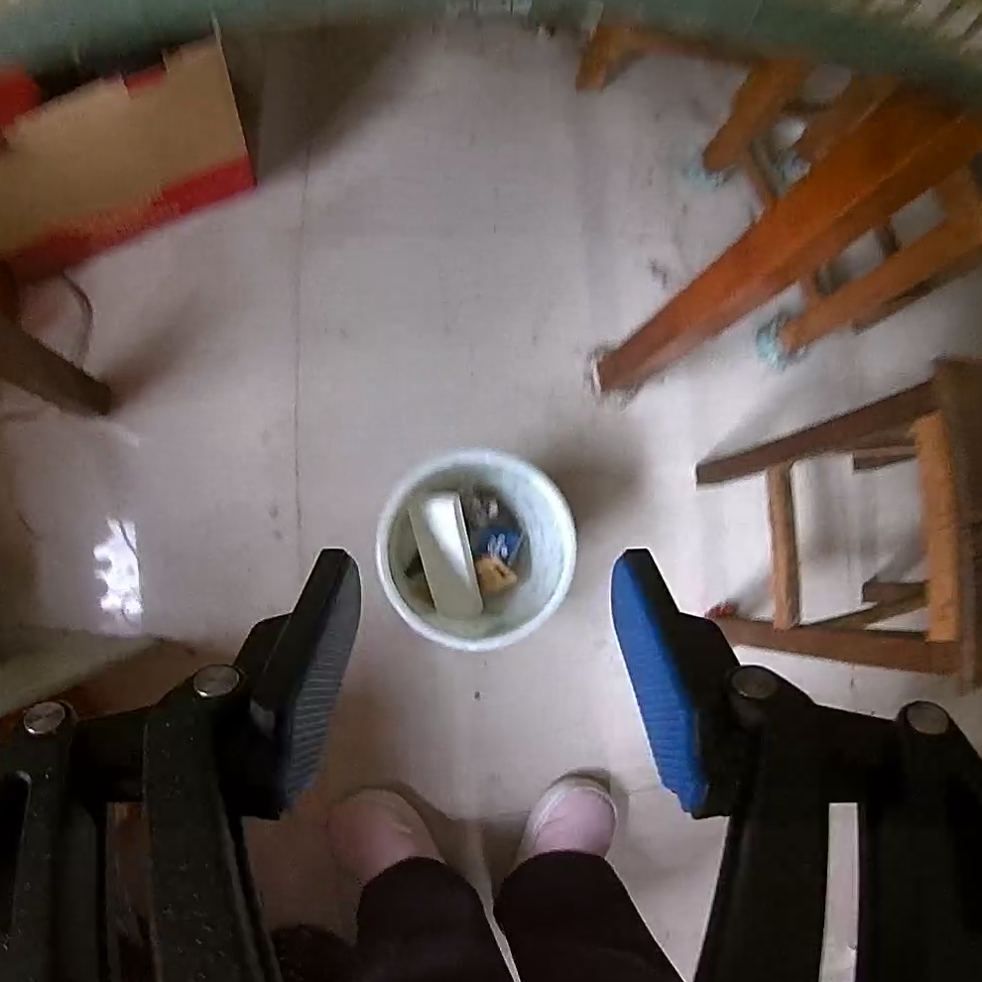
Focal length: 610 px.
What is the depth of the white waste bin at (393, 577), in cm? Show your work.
Real size ≈ 18.6 cm
Edge pixels: (374, 550), (576, 550)
Apparent size = 576 − 374 = 202 px
Depth = focal length × real size ÷ apparent size = 610 × 18.6 ÷ 202 = 56.2 cm
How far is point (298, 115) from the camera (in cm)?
80.4
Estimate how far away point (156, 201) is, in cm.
67.2
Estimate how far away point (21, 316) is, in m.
0.67
